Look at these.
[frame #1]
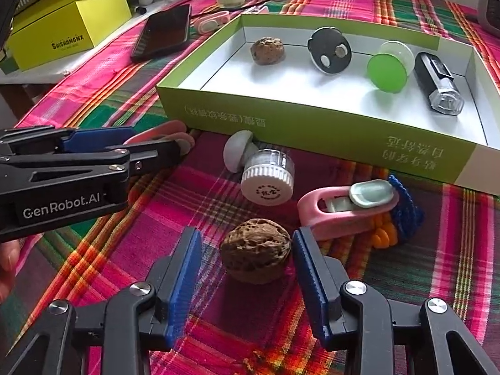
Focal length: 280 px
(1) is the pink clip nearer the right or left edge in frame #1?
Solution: Right.
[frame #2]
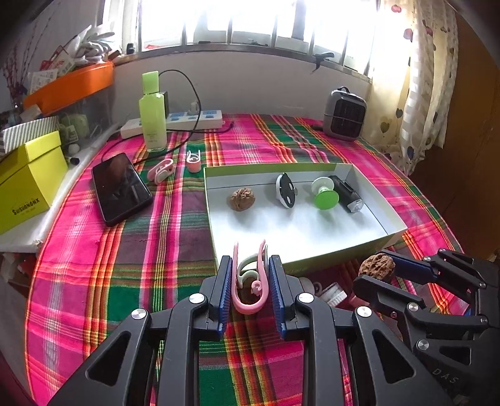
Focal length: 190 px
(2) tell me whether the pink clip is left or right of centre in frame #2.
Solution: Left.
